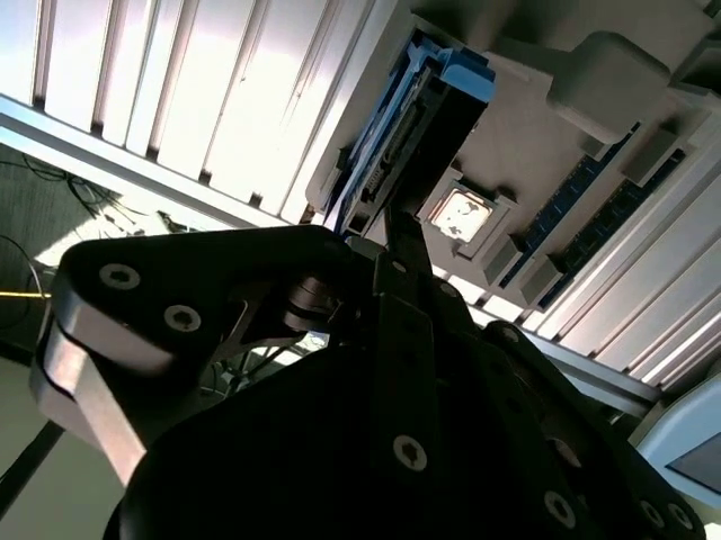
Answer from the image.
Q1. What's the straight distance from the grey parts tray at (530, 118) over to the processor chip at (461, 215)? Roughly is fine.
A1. Somewhere around 3 in.

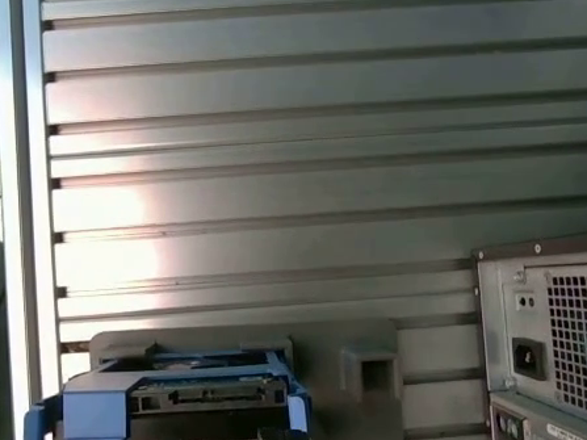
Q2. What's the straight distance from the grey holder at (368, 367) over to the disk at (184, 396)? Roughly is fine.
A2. Somewhere around 6 in.

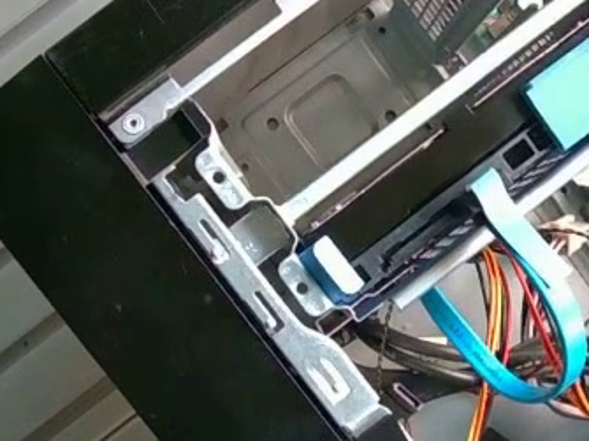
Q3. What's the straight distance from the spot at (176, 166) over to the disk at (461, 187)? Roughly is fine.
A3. Somewhere around 3 in.

